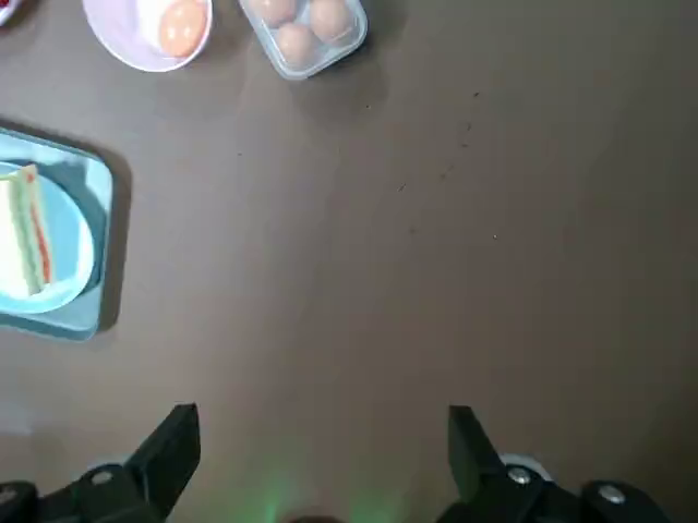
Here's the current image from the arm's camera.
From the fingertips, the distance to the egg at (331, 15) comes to 365 mm.
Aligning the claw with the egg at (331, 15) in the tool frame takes 10 mm to the left and 254 mm up.
